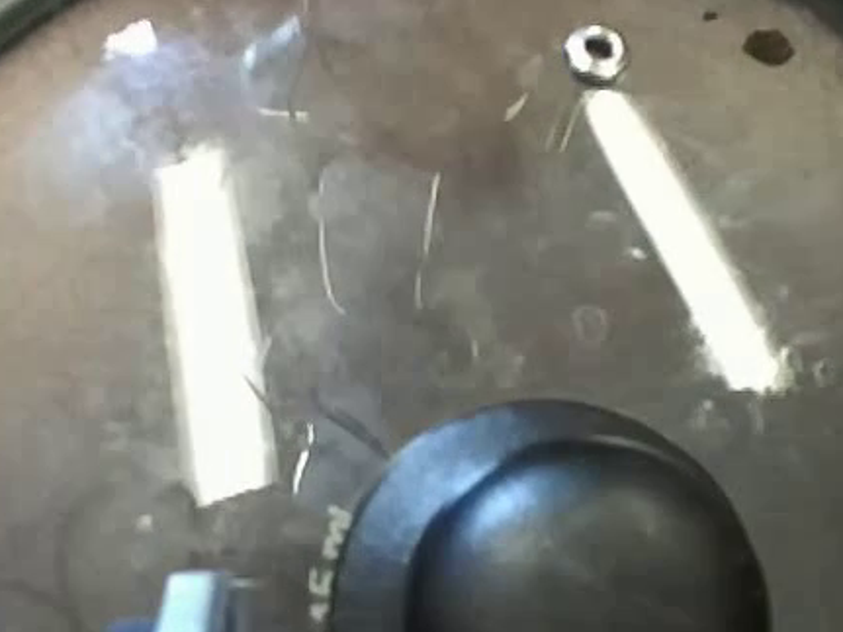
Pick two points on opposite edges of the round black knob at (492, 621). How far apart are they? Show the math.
Real size ~ 5.9 cm
Opposite edges: (333, 621), (767, 621)
Size in the image = 767 - 333 = 434 px
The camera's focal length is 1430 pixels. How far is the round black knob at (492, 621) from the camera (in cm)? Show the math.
Depth = focal length * real size / size in the image = 1430 * 5.9 / 434 = 19.4 cm
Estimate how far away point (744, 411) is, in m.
0.233
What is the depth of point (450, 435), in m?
0.209
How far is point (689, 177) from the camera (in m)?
0.233
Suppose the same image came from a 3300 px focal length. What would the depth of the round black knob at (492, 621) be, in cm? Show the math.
Depth = focal length * real size / size in the image = 3300 * 5.9 / 434 = 44.9 cm
